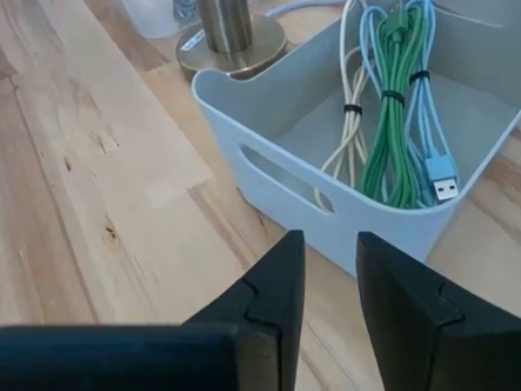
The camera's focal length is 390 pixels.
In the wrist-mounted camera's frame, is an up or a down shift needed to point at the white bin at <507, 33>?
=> Up.
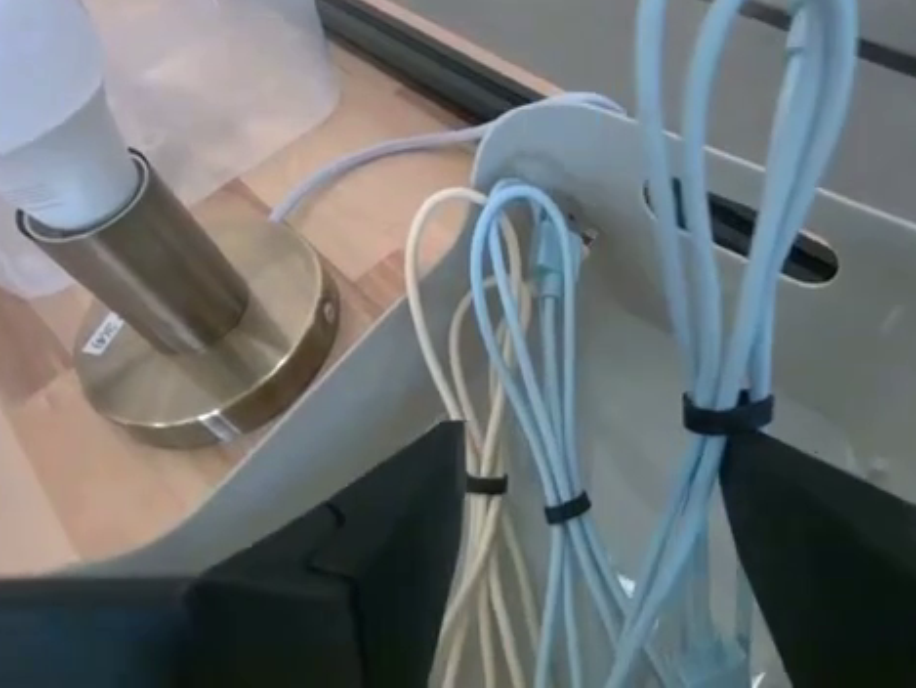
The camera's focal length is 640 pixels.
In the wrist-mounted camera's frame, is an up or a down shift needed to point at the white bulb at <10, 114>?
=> Up.
